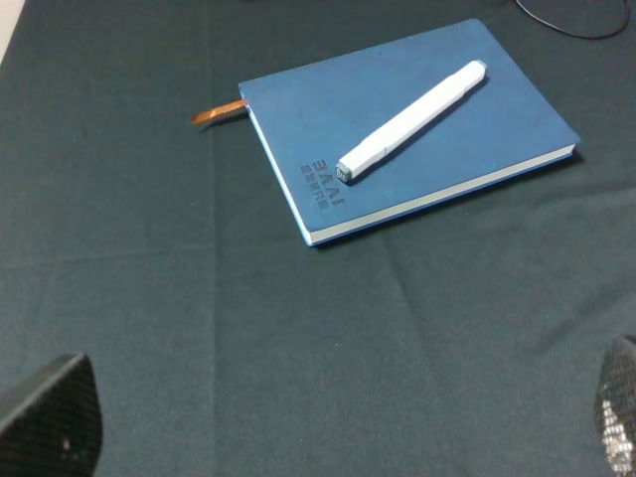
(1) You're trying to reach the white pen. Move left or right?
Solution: right
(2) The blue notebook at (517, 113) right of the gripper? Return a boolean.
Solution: true
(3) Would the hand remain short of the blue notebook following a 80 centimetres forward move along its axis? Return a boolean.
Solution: false
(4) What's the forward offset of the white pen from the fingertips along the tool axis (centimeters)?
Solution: 32.1
